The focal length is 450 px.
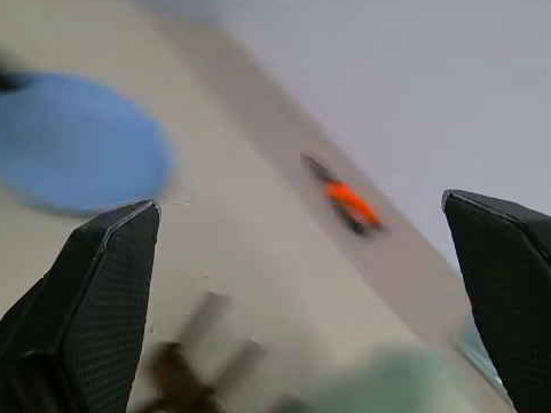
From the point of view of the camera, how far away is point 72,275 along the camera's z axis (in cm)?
6.7

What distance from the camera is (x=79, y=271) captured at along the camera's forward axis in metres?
0.07

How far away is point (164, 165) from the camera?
0.44 m

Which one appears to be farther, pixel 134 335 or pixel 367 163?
pixel 367 163

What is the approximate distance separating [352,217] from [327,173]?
0.09 metres

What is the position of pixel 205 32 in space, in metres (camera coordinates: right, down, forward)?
(-0.129, -0.322, 0.814)

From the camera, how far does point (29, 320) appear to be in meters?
0.06

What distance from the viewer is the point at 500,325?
8.3cm

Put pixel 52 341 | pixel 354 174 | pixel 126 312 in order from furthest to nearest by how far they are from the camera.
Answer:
pixel 354 174
pixel 126 312
pixel 52 341

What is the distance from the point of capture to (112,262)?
74mm

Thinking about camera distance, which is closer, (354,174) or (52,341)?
(52,341)

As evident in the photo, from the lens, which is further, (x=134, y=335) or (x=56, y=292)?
(x=134, y=335)

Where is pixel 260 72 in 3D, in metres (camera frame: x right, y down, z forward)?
(-0.028, -0.244, 0.810)

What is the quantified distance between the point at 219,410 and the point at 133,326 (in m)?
0.23

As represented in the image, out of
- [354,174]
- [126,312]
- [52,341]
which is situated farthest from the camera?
[354,174]

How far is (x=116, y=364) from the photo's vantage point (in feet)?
0.25

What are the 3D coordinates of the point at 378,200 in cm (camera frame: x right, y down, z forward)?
(15.2, -0.9, 67.7)

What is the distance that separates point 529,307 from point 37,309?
7.5 cm

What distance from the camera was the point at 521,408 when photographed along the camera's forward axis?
0.08 metres

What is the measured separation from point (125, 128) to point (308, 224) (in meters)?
0.23

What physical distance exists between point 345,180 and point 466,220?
582 millimetres

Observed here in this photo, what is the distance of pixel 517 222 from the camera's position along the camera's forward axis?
7.8 cm

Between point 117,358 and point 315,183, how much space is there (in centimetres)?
54.6
